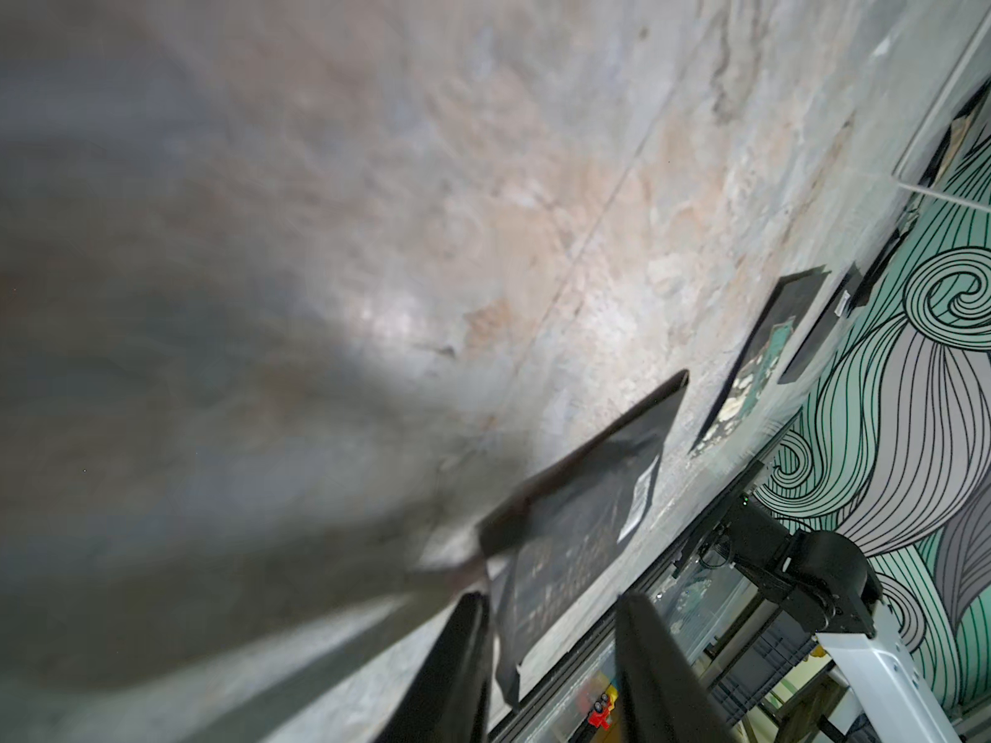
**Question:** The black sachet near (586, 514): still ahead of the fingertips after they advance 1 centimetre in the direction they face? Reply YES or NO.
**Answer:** YES

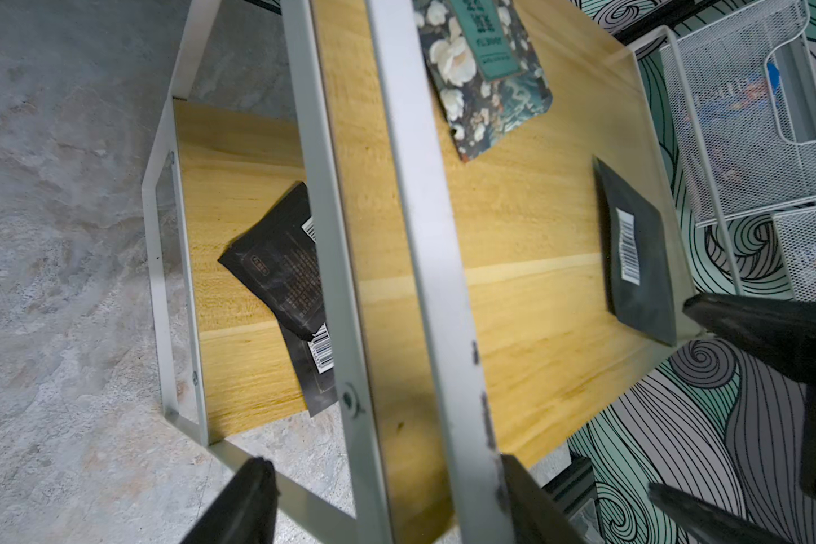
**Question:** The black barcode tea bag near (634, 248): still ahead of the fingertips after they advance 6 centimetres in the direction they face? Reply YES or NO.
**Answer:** YES

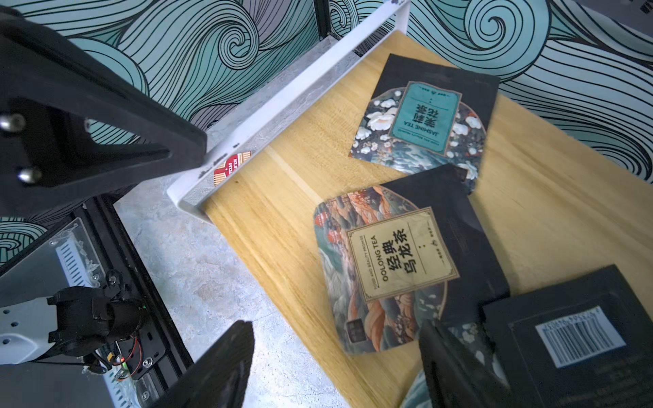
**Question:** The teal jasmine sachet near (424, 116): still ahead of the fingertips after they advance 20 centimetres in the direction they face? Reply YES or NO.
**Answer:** NO

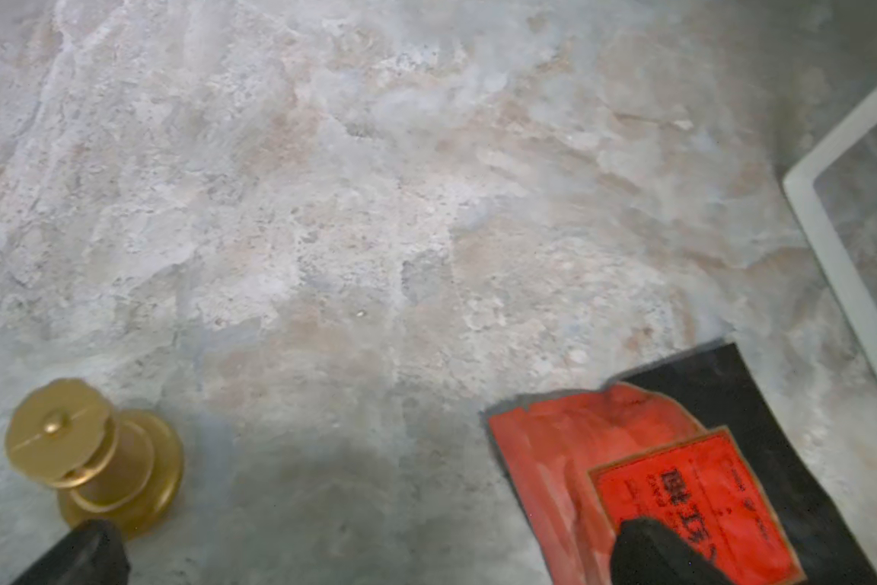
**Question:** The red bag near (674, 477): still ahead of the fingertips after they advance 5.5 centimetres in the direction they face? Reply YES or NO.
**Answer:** NO

